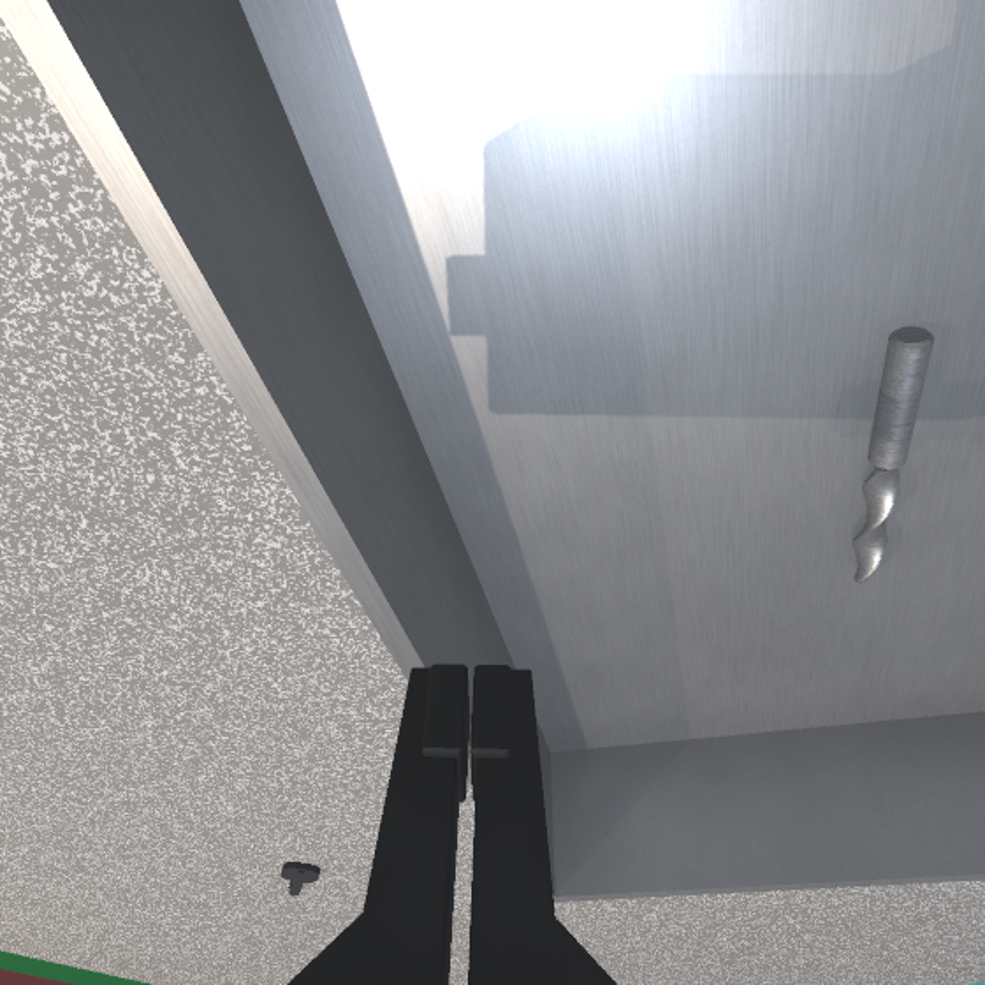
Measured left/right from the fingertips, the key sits 11.1 centimetres to the left.
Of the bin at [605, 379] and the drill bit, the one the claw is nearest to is the bin.
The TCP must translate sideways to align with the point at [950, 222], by 9.4 centimetres to the right.
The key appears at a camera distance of 39.7 centimetres.
